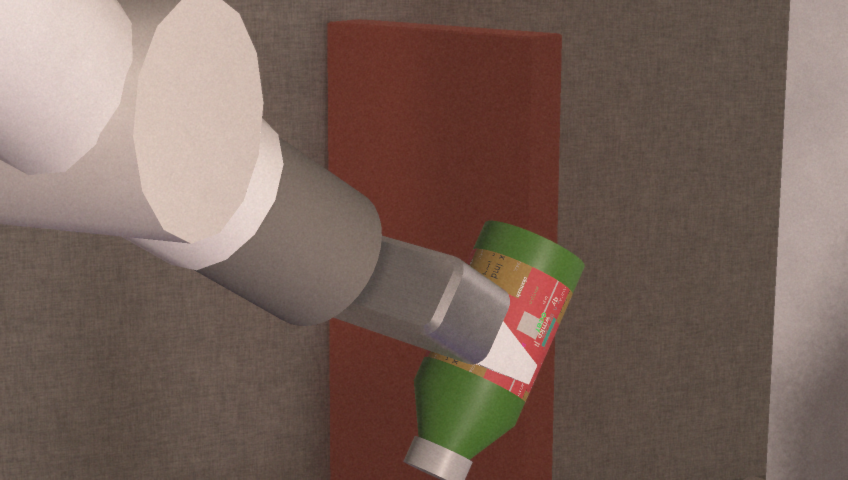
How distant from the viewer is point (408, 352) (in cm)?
337.8

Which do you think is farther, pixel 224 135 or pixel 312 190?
pixel 312 190

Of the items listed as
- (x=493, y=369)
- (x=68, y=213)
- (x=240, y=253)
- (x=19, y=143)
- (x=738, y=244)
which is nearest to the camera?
(x=19, y=143)

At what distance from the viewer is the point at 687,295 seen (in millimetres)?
3915

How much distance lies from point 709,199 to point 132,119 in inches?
134.70

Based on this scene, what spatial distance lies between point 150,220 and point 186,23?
0.226 ft

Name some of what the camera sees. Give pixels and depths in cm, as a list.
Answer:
- bottle [477, 392]: 76.9 cm

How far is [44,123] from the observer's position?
53.0cm

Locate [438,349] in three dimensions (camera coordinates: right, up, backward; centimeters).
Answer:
(0.6, -4.5, -68.7)

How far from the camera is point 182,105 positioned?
1.894 feet

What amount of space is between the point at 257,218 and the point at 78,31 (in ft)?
0.46

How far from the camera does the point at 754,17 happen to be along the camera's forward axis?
12.587ft

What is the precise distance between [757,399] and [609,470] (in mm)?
422

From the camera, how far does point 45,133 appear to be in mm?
537

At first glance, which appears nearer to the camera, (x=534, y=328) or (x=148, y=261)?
(x=534, y=328)

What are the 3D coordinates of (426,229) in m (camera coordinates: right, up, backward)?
(0.005, 0.021, -3.296)

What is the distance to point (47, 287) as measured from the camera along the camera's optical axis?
333.2 centimetres

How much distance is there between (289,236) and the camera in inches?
25.58
